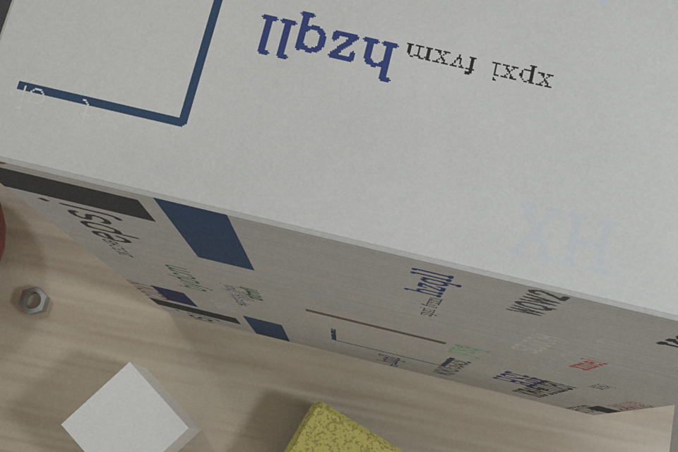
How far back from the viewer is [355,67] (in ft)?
0.56

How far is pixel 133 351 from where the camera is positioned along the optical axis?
368mm

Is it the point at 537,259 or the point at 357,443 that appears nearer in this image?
the point at 537,259

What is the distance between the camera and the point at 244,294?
26.5 cm

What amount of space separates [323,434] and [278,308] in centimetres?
7.5

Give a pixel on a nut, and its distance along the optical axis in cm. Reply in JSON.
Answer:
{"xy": [26, 296], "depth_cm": 37.0}

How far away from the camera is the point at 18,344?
369mm

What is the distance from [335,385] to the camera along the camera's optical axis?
0.36 m

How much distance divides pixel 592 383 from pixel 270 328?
0.12 meters

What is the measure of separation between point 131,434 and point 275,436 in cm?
5.7

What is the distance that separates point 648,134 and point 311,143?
59mm

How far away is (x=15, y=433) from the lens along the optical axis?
1.186 feet

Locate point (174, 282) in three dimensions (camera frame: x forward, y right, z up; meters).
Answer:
(0.275, -0.047, -0.016)

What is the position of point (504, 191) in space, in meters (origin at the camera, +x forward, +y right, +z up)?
(0.166, 0.029, 0.006)

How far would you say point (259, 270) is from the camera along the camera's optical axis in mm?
218

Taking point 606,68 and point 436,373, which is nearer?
point 606,68

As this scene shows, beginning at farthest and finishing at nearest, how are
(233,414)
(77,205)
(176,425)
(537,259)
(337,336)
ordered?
(233,414), (176,425), (337,336), (77,205), (537,259)

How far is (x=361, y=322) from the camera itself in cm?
26.2
